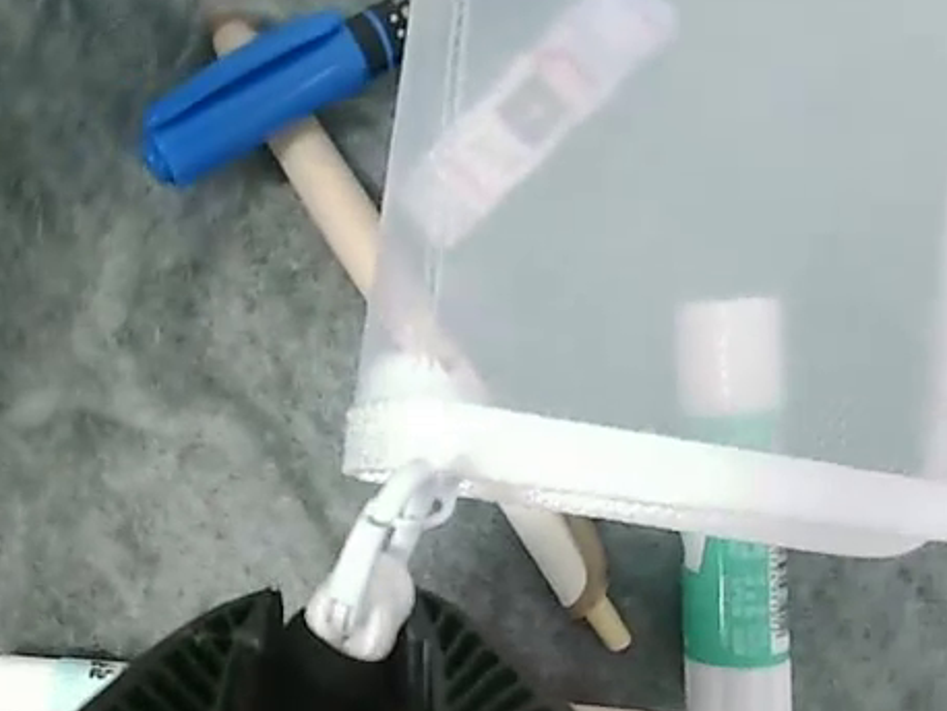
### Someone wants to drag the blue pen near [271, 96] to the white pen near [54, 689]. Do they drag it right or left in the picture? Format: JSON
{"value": "left"}

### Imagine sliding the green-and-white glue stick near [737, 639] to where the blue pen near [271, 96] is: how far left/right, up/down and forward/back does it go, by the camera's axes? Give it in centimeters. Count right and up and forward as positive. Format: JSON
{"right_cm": -8.8, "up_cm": 10.2, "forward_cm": -0.5}

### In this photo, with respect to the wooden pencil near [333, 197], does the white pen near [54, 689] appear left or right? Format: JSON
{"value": "left"}

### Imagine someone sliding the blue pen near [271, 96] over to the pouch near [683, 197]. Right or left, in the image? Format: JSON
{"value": "right"}

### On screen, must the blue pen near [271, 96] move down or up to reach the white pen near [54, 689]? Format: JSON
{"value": "down"}

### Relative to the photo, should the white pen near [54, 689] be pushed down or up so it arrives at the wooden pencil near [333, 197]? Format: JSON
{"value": "up"}

